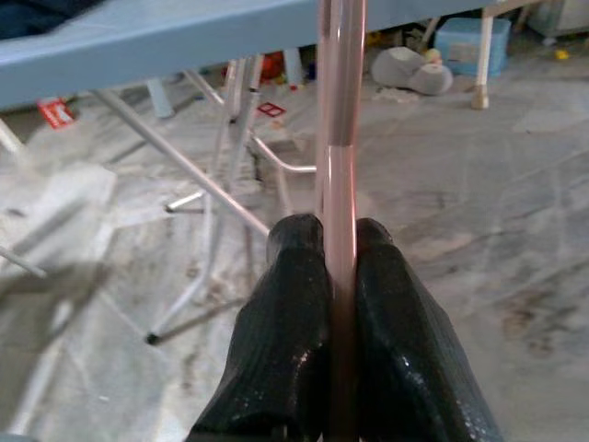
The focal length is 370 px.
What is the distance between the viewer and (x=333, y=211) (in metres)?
0.075

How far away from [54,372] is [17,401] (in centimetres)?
8.8

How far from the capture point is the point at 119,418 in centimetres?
82.6

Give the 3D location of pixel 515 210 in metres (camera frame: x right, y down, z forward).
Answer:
(0.626, -0.029, 1.049)

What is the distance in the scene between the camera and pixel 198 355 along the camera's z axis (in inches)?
35.27

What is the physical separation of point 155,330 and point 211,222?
305 millimetres

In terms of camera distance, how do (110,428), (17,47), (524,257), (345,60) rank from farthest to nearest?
(524,257) → (110,428) → (17,47) → (345,60)

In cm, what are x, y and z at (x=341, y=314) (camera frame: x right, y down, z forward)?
(0.9, 1.7, 6.9)

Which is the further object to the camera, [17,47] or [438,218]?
[438,218]

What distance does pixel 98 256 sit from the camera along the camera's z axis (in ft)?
3.936

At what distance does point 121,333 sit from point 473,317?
34.35 inches

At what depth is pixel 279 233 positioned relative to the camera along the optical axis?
3.22 inches

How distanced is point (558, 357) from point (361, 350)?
94.7 cm

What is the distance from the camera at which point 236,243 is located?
1.134m

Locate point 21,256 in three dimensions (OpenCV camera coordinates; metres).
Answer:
(-0.913, 0.120, 1.252)

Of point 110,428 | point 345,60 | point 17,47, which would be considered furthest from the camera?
point 110,428

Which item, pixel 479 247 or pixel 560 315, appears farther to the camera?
pixel 479 247

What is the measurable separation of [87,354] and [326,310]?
42.71 inches

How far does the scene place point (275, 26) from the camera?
338mm

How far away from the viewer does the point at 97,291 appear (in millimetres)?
1097

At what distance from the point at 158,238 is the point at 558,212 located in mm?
1186

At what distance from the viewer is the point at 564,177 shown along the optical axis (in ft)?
3.672
